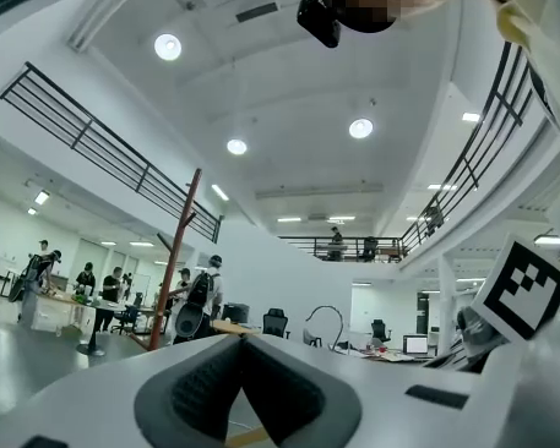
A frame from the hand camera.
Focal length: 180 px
Looking at this photo, what's the depth of the spot at pixel (278, 244)? Tell me briefly.
Answer:
About 5.61 metres.
What distance is the spot at pixel (237, 255) from the camera at? Tell me briefly.
Answer:
It's roughly 5.72 metres from the lens.
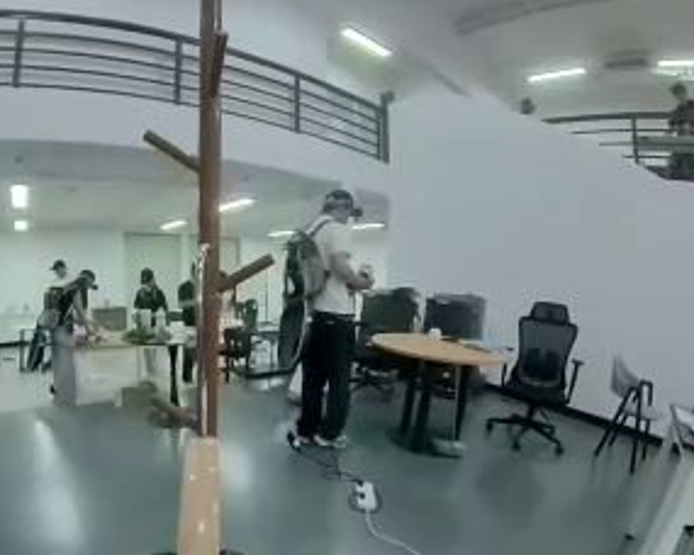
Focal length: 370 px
Looking at this photo, what's the depth of the spot at pixel (147, 446)? Tell me briefly.
Answer:
About 2.28 metres.
What distance is the spot at pixel (480, 400) from the camera at? Tell me briefly.
Answer:
It's roughly 4.56 metres from the lens.
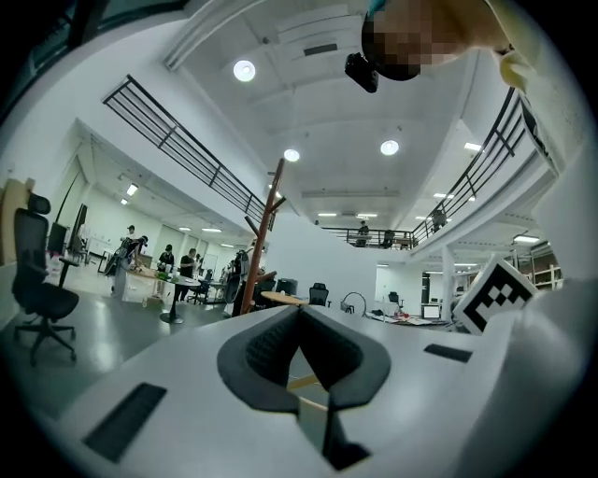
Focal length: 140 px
Looking at this photo, what's the depth of the spot at pixel (346, 244)? Tell me briefly.
Answer:
About 5.02 metres.
What distance is the spot at pixel (334, 274) from the camera at? Tell me briefly.
Answer:
It's roughly 4.73 metres from the lens.
